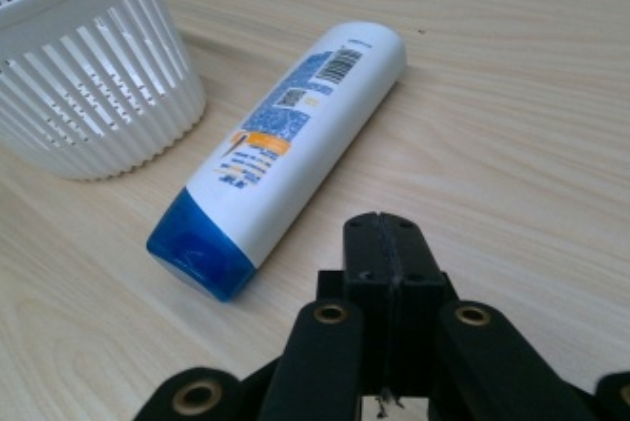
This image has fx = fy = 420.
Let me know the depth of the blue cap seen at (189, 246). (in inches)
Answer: The blue cap seen at (189, 246) is at a depth of 6.6 in.
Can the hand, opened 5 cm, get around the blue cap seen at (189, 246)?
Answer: yes
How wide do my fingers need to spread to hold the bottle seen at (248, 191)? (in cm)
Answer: To grasp the bottle seen at (248, 191), the gripper must open about 4.9 cm.
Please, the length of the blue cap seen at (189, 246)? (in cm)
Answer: Physically, the blue cap seen at (189, 246) is about 4.5 cm in length.
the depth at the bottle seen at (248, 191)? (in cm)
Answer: The bottle seen at (248, 191) appears at a camera distance of 17.6 cm.
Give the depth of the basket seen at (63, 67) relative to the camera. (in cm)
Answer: From the lens, the basket seen at (63, 67) is about 18.8 cm away.
